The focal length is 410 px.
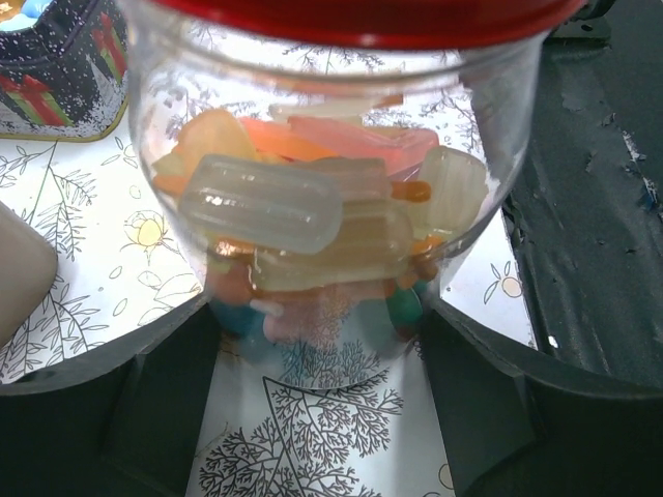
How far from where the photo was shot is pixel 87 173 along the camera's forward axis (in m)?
0.184

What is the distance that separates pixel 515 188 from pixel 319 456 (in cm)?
14.1

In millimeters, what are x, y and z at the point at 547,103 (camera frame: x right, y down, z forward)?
(119, -79, 213)

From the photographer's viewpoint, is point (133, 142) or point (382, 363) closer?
point (382, 363)

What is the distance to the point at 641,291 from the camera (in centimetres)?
16.0

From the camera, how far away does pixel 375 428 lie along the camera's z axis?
0.134 meters

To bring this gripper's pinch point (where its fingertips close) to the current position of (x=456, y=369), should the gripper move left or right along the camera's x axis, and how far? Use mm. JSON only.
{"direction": "right", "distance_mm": 36}

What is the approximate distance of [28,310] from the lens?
15.0cm

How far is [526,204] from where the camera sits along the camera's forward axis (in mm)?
181

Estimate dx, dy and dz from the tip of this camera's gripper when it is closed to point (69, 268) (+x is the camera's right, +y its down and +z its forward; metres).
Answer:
(-0.100, -0.011, 0.012)

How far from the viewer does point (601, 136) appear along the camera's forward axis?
200mm

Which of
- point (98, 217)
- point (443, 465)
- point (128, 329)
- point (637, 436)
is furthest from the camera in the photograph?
point (98, 217)

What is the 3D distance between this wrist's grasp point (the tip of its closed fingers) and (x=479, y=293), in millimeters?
62

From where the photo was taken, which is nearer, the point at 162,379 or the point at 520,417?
the point at 520,417

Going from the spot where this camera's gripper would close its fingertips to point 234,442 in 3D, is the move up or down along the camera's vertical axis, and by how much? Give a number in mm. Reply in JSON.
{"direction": "down", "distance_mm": 44}

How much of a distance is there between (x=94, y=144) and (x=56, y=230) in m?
0.048

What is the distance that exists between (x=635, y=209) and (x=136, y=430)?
0.685 feet

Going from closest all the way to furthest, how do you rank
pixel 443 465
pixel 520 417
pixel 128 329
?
1. pixel 520 417
2. pixel 443 465
3. pixel 128 329

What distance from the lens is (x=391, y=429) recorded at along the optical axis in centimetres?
13.4

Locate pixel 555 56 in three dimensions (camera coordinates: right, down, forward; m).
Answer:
(0.133, -0.112, 0.229)

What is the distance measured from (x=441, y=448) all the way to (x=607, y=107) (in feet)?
0.634

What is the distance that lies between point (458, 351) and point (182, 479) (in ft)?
0.269

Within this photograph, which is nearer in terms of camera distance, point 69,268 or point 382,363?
point 382,363

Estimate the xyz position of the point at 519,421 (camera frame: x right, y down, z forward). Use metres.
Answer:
(0.035, 0.030, 0.072)

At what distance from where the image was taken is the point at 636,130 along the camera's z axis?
0.656 feet

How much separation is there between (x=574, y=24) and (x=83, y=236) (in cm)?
28.7

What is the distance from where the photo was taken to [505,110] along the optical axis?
0.678ft
